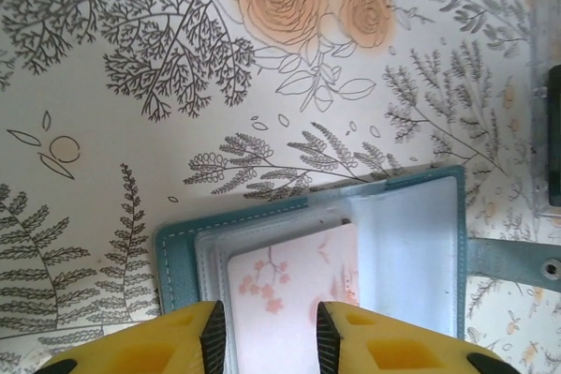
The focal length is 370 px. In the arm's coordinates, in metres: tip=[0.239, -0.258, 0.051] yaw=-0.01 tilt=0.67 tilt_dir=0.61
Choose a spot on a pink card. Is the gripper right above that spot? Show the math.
Pink card: pixel (281, 281)
Going straight down, the gripper lands at: (230, 290)
Gap right in the image ≈ 0.019 m
Gap up in the image ≈ -0.001 m
Image right, in the arm's axes = (cos(yaw), sin(yaw)) = (cos(-0.01), sin(-0.01)) = (1.000, -0.010)
Image up, in the arm's axes = (-sin(yaw), cos(yaw)) = (0.010, 1.000)
Move = gap right × image right + gap up × image up = 0.019 × (1.000, -0.010) + (-0.001) × (0.010, 1.000) = (0.019, -0.001) m
Target = tip + move = (0.239, -0.258) + (0.019, -0.001) = (0.258, -0.259) m
Length of the move = √(0.019² + (-0.001)²) = 0.019 m
Lined up (within 0.02 m)? 0.019 < 0.02, so yes
